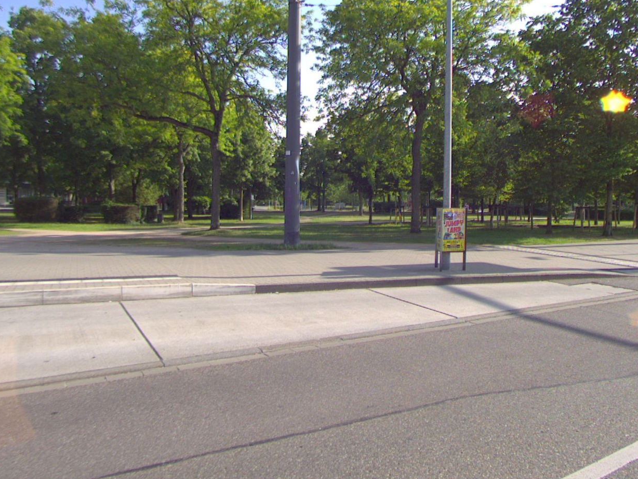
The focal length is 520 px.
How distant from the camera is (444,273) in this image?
32.4 feet

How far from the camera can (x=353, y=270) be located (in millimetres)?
10159

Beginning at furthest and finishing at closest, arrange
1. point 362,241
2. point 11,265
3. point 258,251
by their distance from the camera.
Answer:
point 362,241 > point 258,251 > point 11,265

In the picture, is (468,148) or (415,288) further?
(468,148)

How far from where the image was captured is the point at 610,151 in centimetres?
2149

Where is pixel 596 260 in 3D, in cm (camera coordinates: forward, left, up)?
(1338, -725, -54)

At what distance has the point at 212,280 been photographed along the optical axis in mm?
8415

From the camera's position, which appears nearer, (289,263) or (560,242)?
(289,263)

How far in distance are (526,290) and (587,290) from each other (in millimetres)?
1172

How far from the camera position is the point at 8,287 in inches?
283

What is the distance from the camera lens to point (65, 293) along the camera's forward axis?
723 cm

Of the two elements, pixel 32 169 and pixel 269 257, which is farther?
pixel 32 169

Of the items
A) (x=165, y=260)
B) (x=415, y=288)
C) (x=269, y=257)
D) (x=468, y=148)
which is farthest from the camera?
(x=468, y=148)

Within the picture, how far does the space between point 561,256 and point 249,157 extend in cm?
2908

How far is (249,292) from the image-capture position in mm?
8226

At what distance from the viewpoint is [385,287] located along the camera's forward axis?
904 cm

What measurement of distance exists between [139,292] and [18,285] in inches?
64.2

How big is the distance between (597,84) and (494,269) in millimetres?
15044

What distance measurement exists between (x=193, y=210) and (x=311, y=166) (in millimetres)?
17008

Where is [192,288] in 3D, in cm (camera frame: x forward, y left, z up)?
(797, 193, -71)

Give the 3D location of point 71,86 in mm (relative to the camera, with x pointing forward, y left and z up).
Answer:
(21196, 10217, 6088)

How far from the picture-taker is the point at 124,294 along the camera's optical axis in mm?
7559

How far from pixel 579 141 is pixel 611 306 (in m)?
18.1
